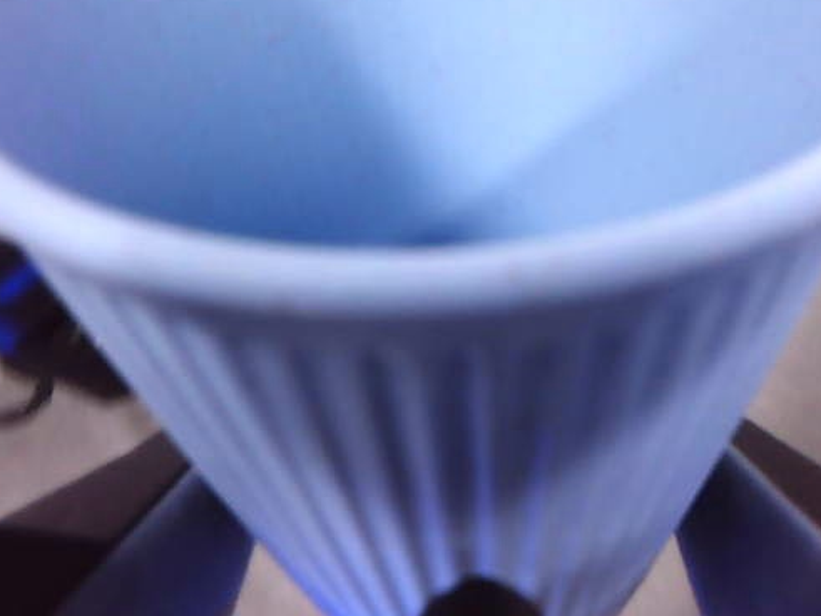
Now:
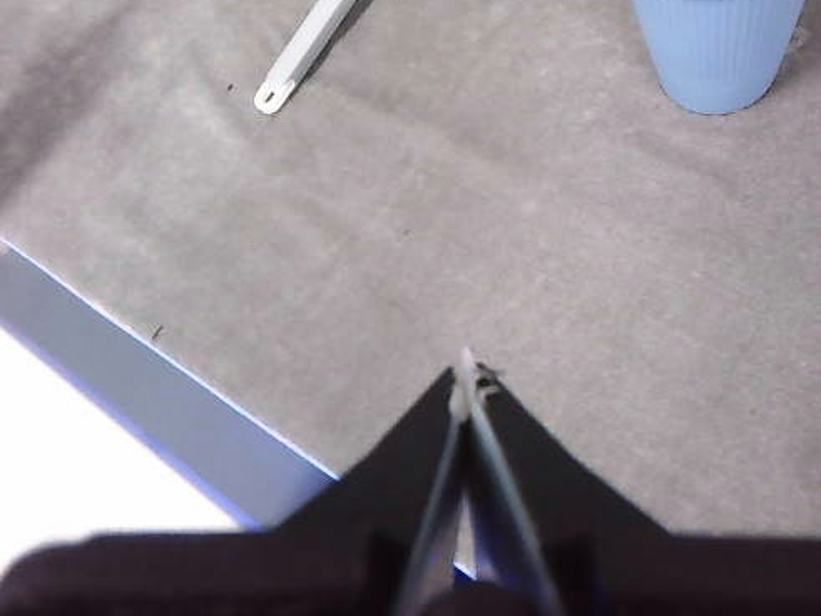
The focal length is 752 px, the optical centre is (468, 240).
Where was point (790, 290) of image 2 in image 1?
out of view
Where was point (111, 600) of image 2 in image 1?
on the gripper
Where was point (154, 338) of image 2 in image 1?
out of view
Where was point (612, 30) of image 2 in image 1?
hidden
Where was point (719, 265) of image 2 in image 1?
out of view
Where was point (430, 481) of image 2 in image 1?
on the gripper
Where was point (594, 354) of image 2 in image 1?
out of view
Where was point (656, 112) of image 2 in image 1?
hidden
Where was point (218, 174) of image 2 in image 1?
hidden
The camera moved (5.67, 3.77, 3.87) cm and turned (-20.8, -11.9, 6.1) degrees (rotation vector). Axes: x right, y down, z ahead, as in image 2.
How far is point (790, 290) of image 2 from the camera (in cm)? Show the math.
In image 1: out of view, so can't triangulate
Depth by eye: about 33.4 cm
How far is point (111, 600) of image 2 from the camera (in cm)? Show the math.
In image 1: it moves with the camera, so can't triangulate
Depth by eye: about 5.2 cm
